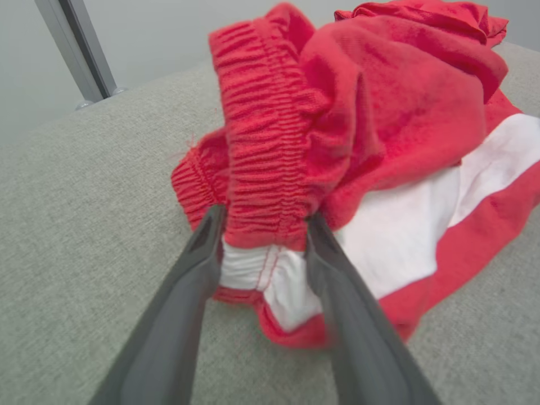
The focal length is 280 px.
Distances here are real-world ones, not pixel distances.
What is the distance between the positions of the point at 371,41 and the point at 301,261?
9.1cm

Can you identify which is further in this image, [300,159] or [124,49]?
[124,49]

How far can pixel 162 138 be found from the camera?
0.21 m

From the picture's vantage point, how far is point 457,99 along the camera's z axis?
0.13m

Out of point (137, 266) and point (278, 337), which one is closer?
point (278, 337)

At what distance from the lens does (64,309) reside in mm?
125

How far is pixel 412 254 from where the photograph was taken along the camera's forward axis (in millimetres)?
104

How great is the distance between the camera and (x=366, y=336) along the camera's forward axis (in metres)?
0.06

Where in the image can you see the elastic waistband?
(260,140)

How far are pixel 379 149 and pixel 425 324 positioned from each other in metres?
0.08

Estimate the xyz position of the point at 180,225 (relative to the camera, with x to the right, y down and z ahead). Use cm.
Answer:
(-4.9, 1.3, 15.2)

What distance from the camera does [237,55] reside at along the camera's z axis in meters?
0.08

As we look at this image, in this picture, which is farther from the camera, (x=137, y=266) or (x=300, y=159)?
(x=137, y=266)

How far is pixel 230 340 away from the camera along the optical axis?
4.59 inches

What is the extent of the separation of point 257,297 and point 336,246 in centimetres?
3.9

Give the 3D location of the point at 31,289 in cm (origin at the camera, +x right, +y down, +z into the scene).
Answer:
(-11.4, 4.2, 13.1)

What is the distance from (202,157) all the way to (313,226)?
5.9 cm

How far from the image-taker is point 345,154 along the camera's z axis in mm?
86
